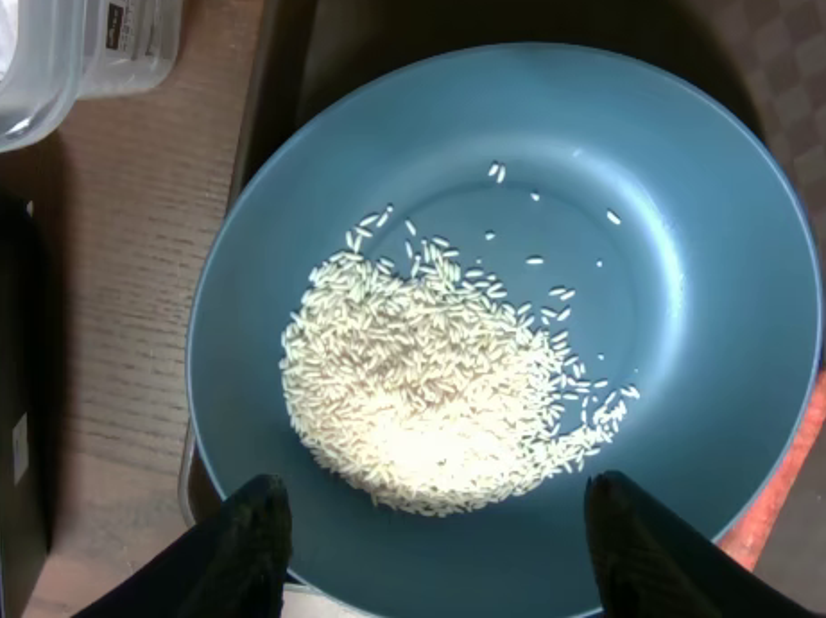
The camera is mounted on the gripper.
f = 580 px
Input: Looking at the gripper, is the light-blue bowl seen at (x=608, y=137) off to its left or its right?
a. left
b. right
Output: b.
Input: How deep is the light-blue bowl seen at (x=608, y=137) relative to the fingertips, in the gripper's pointing direction?
a. 12 cm
b. 1 cm
c. 6 cm
d. 3 cm
Output: a.
